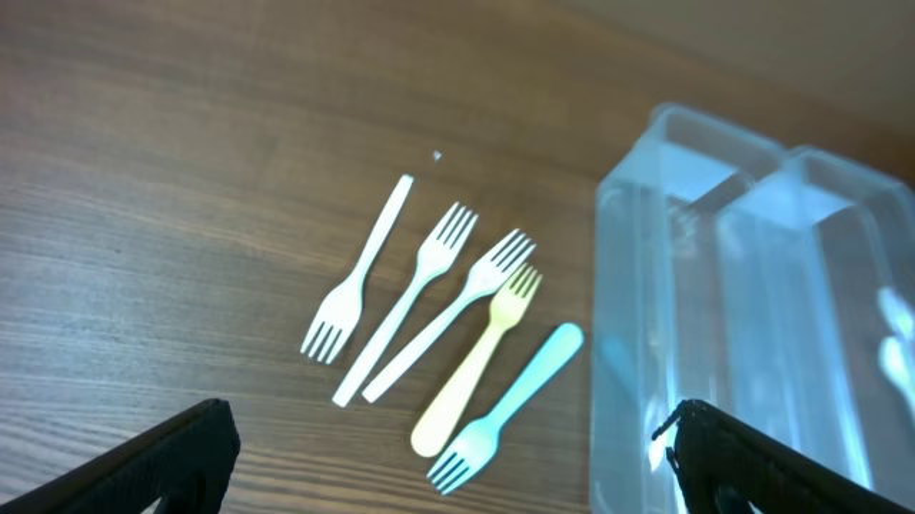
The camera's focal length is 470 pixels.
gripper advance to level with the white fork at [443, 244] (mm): 259
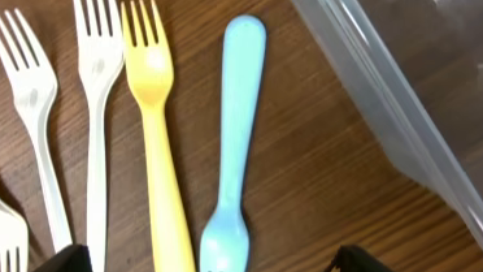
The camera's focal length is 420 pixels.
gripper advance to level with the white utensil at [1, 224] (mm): 115
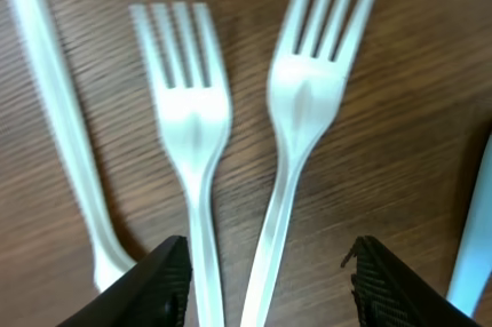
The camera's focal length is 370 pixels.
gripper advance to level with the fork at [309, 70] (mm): 53
